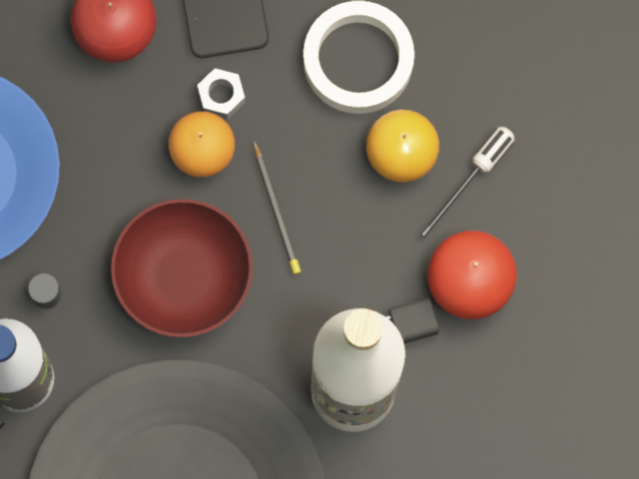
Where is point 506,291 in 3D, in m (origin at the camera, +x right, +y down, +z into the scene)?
(0.167, 0.047, 2.165)

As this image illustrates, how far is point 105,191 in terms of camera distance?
223.8cm

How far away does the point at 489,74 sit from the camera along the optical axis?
2.268m

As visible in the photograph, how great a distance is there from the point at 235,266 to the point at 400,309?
15.6 centimetres

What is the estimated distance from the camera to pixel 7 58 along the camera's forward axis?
2.265 meters

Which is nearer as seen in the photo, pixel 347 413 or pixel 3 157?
pixel 347 413

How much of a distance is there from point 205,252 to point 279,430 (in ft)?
0.586

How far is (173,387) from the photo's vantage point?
7.169 ft

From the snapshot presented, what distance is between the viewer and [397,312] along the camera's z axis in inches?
86.24

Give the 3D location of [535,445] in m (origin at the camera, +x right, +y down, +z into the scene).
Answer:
(0.195, 0.186, 2.191)

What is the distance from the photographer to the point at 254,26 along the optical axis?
7.435 ft

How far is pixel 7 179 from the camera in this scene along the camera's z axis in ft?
7.332

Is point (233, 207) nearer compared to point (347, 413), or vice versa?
point (347, 413)

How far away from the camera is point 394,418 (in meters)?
2.194

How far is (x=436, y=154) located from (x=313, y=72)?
0.139m

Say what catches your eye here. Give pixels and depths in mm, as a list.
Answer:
- cap (45, 290): 2186 mm
- nut (221, 80): 2248 mm

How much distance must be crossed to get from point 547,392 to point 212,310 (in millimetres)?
312
